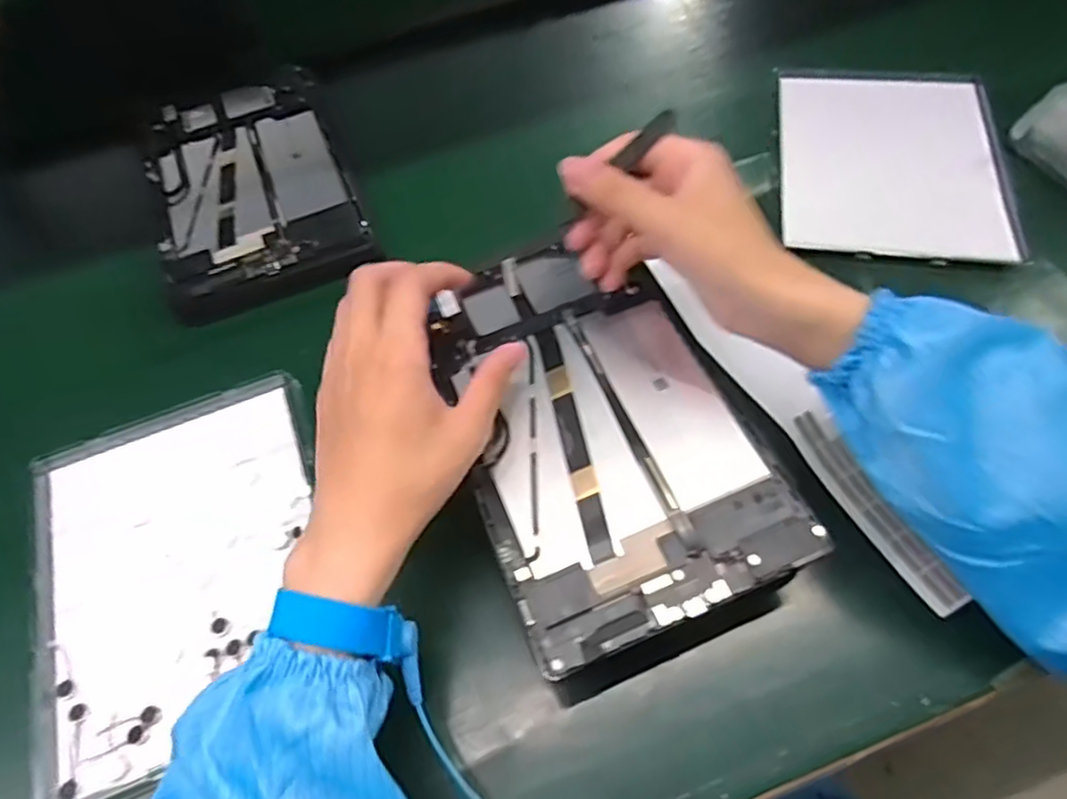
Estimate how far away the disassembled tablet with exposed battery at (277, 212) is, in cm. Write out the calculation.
Edges: (212, 97), (282, 297)
True size ≈ 17.1 cm
Size in the image = √((282 - 212)² + (297 - 97)²) = 212 px
Focal length ≈ 670 px
Distance from the camera = focal length × true size / size in the image = 670 × 17.1 / 212 = 54.0 cm
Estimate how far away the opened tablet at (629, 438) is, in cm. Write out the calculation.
Edges: (525, 253), (693, 620)
True size ≈ 22.1 cm
Size in the image = √((693 - 525)² + (620 - 253)²) = 404 px
Distance from the camera = focal length × true size / size in the image = 670 × 22.1 / 404 = 36.7 cm
